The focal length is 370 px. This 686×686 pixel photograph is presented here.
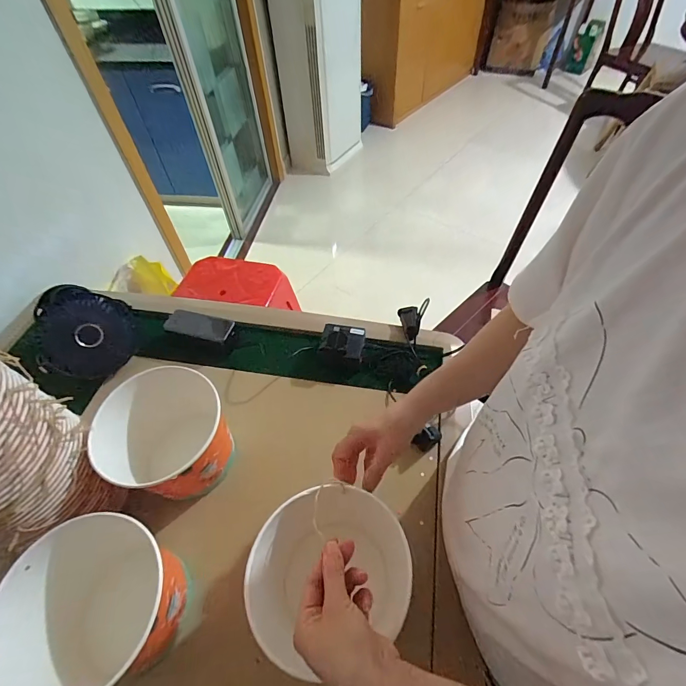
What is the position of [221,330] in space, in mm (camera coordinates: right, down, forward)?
(-229, -24, 695)

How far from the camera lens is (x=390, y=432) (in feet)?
1.376

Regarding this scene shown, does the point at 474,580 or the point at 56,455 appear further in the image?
the point at 56,455

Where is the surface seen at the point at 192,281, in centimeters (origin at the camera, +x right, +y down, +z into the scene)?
(-43.3, -17.7, 105.7)

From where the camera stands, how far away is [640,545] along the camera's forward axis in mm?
181

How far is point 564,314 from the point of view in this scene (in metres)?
0.274

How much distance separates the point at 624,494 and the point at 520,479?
94 mm

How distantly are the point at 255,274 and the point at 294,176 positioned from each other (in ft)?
5.812

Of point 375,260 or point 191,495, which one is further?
point 375,260

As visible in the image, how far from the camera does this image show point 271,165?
7.643 feet

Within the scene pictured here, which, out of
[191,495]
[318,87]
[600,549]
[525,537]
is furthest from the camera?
[318,87]

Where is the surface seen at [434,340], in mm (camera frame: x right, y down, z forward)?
(174, -4, 694)

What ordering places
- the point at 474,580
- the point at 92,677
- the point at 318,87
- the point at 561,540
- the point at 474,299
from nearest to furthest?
the point at 561,540, the point at 474,580, the point at 92,677, the point at 474,299, the point at 318,87

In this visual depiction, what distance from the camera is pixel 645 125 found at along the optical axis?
0.235 metres

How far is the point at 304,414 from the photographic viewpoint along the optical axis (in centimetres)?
63.4

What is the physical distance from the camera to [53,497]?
42.3 centimetres

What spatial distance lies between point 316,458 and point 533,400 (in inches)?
16.39

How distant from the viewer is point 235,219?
208.1 cm

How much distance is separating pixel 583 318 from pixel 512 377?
0.257 ft

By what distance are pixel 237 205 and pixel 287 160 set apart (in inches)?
25.82

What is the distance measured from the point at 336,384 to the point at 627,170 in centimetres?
48.7

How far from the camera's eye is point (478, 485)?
360 mm

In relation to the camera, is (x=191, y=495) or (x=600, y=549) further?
(x=191, y=495)
